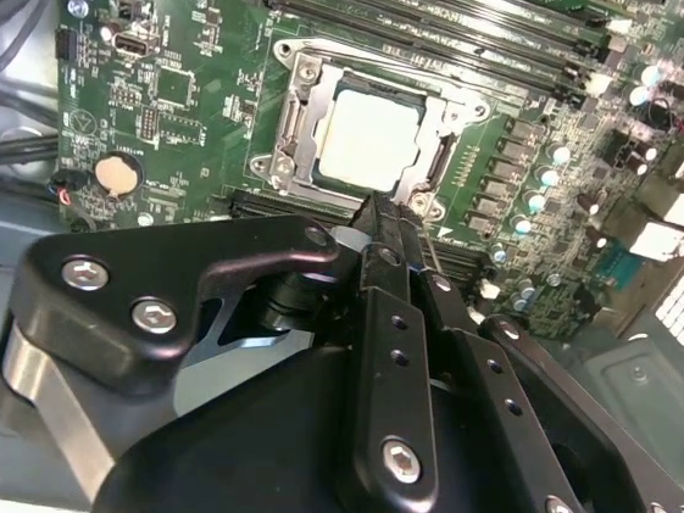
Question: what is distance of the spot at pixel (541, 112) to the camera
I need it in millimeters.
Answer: The camera is 226 millimeters from the spot at pixel (541, 112).

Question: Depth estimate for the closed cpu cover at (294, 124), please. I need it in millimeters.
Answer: Roughly 223 millimeters from the viewpoint.

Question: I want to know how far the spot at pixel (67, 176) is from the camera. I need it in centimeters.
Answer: Somewhere near 23.5 centimeters.

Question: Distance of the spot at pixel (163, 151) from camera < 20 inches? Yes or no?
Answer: yes

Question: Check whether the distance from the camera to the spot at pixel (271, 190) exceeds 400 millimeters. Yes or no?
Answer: no

